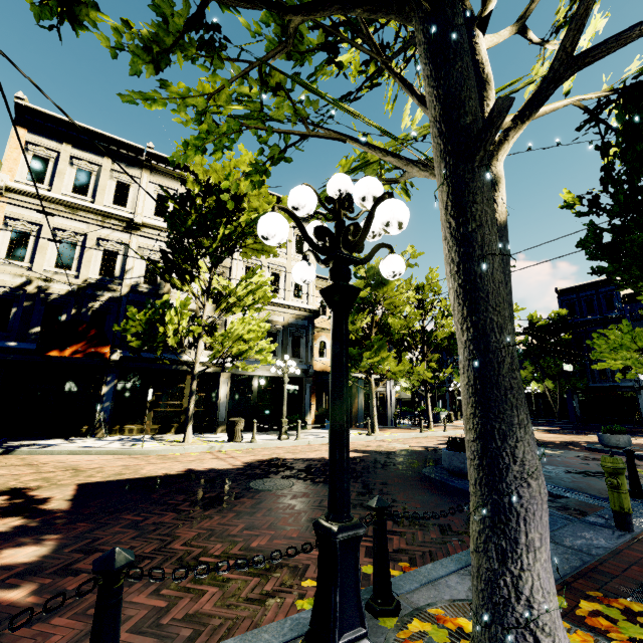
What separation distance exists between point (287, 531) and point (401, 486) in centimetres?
347

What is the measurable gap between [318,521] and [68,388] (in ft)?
50.8

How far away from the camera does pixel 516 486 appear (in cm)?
200

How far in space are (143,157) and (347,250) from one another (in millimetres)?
18780

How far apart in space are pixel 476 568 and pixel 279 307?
1763cm

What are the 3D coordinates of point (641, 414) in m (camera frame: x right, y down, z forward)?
(29.02, 8.43, 29.16)

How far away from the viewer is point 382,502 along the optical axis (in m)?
2.85

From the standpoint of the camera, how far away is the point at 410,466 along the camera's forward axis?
9359mm

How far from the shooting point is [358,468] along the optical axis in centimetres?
895

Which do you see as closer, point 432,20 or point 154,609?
point 432,20

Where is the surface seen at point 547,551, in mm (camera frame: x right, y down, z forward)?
(1384, 1409, 1973)

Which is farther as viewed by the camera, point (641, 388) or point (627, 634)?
point (641, 388)

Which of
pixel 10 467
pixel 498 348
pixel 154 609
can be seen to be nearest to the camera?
pixel 498 348

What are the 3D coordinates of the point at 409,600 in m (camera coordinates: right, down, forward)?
(0.77, 2.45, 2.82)

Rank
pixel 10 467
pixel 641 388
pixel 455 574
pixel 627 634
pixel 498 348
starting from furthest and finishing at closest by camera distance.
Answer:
pixel 641 388
pixel 10 467
pixel 455 574
pixel 627 634
pixel 498 348

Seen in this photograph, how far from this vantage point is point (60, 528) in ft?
15.0

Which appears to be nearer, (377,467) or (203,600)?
(203,600)

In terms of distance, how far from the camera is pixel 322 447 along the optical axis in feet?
42.1

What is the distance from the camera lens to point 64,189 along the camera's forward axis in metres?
14.9

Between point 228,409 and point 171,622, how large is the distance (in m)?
14.6

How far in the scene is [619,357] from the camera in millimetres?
9484

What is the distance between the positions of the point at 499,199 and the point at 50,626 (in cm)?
531

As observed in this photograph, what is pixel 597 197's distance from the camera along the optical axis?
1009 cm
